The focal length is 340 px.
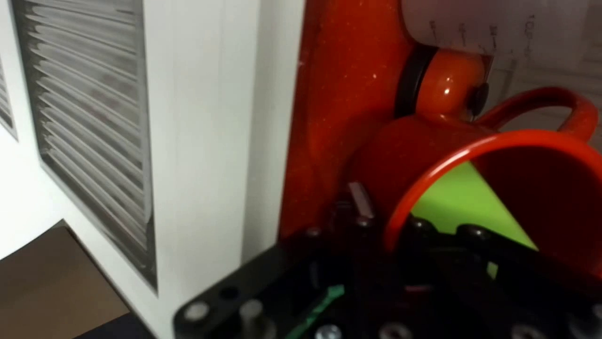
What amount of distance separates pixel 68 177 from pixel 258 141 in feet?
0.746

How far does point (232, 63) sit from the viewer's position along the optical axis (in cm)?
10.4

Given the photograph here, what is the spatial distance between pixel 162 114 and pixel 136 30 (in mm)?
37

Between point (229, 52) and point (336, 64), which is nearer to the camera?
point (229, 52)

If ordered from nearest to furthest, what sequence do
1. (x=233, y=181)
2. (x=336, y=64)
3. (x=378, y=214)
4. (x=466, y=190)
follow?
(x=233, y=181) → (x=378, y=214) → (x=466, y=190) → (x=336, y=64)

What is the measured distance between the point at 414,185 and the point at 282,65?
0.207 feet

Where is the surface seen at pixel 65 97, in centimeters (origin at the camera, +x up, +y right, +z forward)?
(5.0, -16.2, 23.5)

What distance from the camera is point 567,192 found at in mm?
158

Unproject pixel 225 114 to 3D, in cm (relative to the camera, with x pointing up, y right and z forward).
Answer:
(1.8, -2.5, 11.1)

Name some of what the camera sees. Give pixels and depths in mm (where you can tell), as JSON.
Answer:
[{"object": "clear measuring cup", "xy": [494, 23]}, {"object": "orange mug", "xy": [526, 183], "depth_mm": 178}]

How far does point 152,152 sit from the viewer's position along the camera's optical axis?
15.1 centimetres

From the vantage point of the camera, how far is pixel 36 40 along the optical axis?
256mm

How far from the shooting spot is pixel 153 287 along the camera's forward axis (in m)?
0.183

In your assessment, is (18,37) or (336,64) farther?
(18,37)

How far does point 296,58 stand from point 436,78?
0.151 m

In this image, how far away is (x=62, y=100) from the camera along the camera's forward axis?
0.791 feet

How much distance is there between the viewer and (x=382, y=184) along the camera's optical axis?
0.480ft

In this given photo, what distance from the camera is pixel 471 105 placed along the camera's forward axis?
0.773 feet
